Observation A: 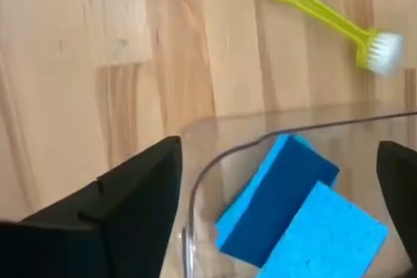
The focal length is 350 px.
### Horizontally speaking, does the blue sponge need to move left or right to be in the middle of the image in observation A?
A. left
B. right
A

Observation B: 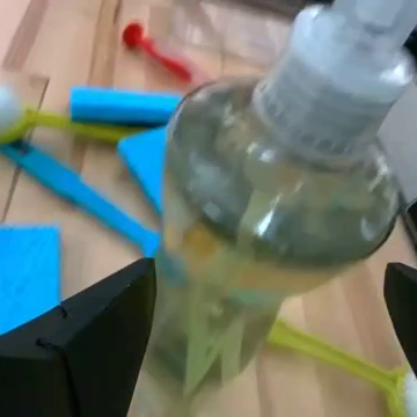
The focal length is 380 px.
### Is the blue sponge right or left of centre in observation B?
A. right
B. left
B

